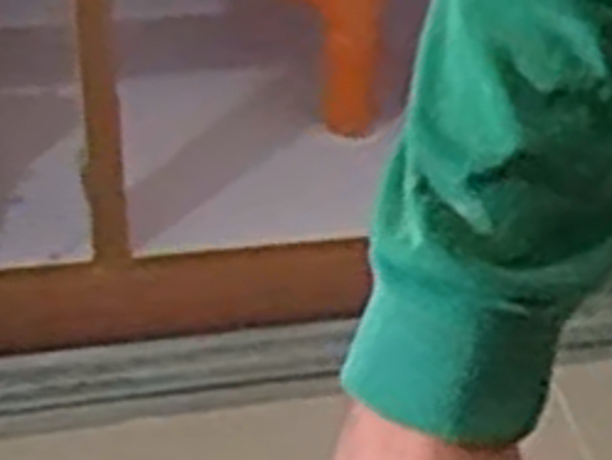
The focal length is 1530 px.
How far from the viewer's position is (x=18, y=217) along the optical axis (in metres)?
1.573

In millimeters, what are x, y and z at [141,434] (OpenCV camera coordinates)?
(-160, 198, 1480)

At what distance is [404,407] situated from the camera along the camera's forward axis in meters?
0.456

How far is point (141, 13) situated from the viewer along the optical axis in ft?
5.568

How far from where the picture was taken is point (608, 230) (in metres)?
0.455

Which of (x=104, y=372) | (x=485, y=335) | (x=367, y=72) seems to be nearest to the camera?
(x=485, y=335)

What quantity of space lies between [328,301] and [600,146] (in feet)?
3.968

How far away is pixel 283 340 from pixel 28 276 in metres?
0.277

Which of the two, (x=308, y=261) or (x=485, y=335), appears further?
(x=308, y=261)

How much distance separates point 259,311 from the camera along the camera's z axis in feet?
5.304

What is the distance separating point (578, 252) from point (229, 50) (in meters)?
1.377

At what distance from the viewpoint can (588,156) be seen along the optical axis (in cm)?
44.4

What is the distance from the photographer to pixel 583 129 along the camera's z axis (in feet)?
1.446

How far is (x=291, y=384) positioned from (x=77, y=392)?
215 mm

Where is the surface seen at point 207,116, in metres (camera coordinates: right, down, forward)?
(-0.113, -0.130, 1.764)

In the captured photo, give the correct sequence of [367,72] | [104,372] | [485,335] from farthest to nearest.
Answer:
[367,72], [104,372], [485,335]

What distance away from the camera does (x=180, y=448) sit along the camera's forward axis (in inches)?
57.87

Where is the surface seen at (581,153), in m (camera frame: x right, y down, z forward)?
(0.079, -0.022, 0.443)

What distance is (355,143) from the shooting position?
1.706 m

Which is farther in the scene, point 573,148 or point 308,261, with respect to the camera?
point 308,261

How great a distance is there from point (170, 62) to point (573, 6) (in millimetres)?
1335

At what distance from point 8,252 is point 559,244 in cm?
115.5
